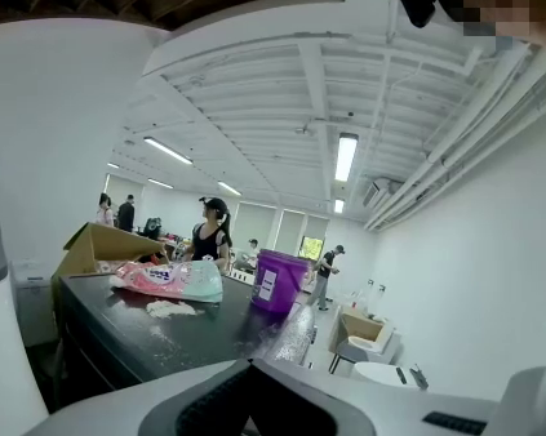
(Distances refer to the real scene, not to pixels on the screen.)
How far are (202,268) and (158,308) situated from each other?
173 millimetres

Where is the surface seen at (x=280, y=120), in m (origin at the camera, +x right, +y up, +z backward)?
(0.118, 1.271, -2.539)

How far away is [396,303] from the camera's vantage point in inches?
102.10

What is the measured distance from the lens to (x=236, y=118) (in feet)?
8.791

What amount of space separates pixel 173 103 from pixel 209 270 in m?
2.735

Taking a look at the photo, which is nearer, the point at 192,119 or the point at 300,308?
the point at 300,308

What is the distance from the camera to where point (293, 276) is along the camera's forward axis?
522mm

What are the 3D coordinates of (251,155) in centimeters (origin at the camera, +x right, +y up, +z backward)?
(-40.3, 121.8, -380.9)

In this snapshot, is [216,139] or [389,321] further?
[216,139]

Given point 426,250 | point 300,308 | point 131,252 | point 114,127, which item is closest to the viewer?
point 300,308

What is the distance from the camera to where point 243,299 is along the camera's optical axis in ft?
1.775

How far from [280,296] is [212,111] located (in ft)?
9.266

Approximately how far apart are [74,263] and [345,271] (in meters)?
4.526

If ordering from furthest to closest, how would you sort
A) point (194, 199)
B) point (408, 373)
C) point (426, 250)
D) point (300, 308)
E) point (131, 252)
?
point (194, 199) > point (426, 250) > point (408, 373) > point (131, 252) > point (300, 308)

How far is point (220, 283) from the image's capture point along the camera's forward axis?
0.445 m

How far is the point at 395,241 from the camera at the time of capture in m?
3.653

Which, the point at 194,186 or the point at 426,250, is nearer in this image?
the point at 426,250

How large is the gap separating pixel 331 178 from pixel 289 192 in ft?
3.649

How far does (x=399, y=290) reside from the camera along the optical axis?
8.831 feet

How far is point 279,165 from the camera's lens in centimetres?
396.5

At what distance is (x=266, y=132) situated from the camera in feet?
9.574

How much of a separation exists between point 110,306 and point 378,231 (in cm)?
489.1

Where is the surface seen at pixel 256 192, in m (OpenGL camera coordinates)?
(-0.381, 0.589, -4.592)
